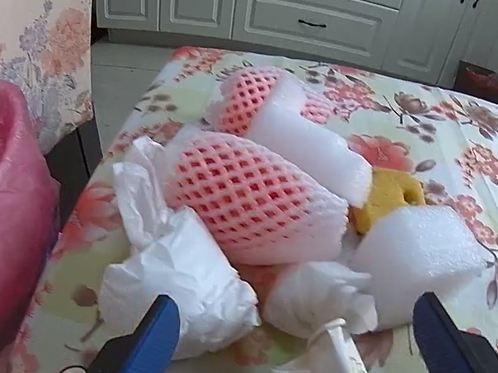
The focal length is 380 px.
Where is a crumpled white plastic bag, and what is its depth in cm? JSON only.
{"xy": [177, 279], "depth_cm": 17.4}
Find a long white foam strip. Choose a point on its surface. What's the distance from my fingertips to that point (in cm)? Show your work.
Where the fingertips would meet: pixel (296, 302), depth ≈ 13.1 cm
Long white foam strip: pixel (306, 138), depth ≈ 24.4 cm
Forward = object depth − fingertip depth = 24.4 − 13.1 = 11.3 cm
Right of the fingertips ≈ 0.6 cm
Down from the fingertips ≈ -7.7 cm
Straight-line distance = √(forward² + right² + down²) = √(11.3² + 0.6² + (-7.7)²) = 13.7 cm
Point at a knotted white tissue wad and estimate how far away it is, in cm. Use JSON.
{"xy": [318, 297], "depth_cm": 19.8}
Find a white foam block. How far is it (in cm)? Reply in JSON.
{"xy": [416, 252], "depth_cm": 20.0}
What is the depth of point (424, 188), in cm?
34.7
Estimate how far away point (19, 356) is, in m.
0.177
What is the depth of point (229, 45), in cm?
170.8
